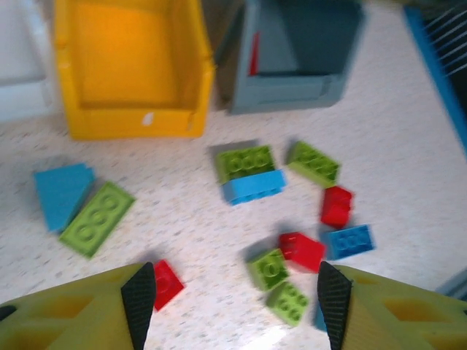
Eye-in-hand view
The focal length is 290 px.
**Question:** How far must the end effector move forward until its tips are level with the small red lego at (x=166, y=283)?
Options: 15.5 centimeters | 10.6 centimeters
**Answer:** 10.6 centimeters

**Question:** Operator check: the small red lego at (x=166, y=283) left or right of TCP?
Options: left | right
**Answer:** left

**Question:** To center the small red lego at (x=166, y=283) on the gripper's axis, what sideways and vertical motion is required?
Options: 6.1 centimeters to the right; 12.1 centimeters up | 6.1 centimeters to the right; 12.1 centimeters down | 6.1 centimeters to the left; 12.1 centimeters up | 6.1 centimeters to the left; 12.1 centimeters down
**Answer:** 6.1 centimeters to the left; 12.1 centimeters down

